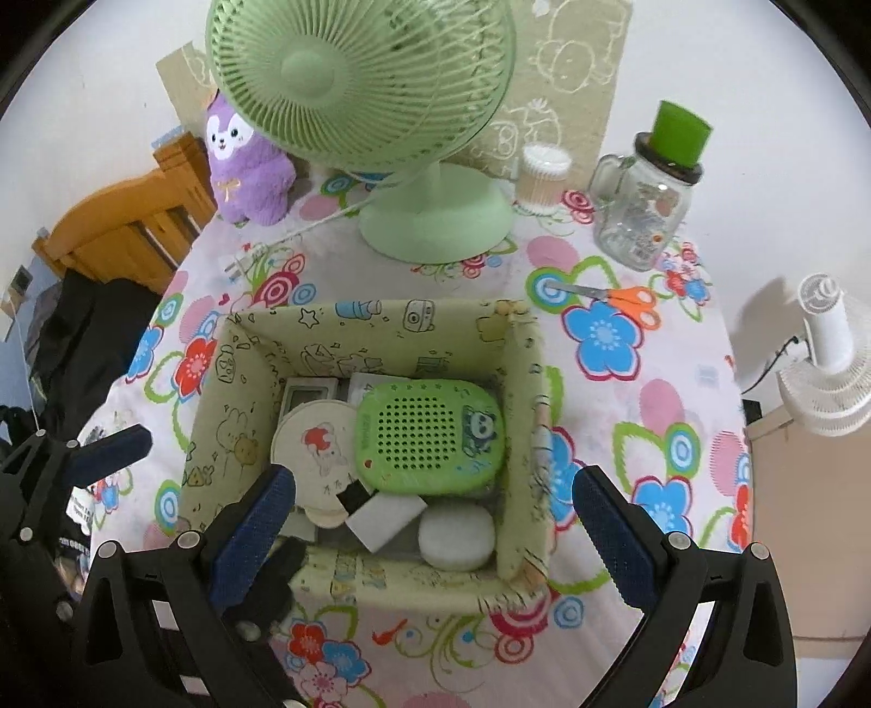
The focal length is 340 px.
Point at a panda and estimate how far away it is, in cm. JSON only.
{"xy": [480, 429], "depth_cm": 20.2}
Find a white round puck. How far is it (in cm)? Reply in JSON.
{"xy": [455, 536], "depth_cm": 18.4}
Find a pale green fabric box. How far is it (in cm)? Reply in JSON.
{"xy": [380, 319], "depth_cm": 18.7}
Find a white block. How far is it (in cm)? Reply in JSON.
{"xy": [386, 518], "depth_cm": 18.4}
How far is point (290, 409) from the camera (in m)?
0.24
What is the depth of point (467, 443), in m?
0.20
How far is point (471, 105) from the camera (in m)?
0.15
